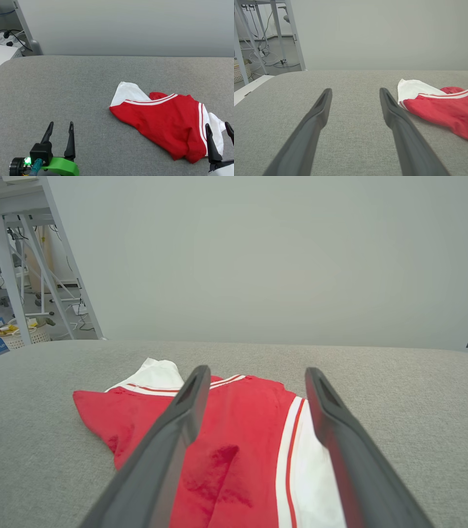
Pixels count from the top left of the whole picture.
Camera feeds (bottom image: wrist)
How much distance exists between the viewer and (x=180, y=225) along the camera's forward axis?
2.063 ft

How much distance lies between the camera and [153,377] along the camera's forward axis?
35.2 cm

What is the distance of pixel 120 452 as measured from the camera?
0.250m

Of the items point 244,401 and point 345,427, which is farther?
point 244,401

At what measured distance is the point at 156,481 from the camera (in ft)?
0.207

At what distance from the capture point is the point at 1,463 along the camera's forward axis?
0.270m

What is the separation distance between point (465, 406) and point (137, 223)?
0.793 meters

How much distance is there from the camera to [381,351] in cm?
42.7

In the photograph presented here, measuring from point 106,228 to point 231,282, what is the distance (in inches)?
15.45

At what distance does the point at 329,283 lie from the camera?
0.597 m

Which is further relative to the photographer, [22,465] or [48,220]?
[48,220]

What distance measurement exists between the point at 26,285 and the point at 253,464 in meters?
3.079

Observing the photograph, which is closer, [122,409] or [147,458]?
[147,458]

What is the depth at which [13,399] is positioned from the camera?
37.4cm

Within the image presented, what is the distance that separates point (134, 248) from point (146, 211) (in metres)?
0.110

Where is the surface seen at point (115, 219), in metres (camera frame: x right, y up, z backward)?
(-0.328, 0.368, -0.671)

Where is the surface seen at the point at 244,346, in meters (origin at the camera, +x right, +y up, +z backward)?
(0.022, 0.010, -0.483)

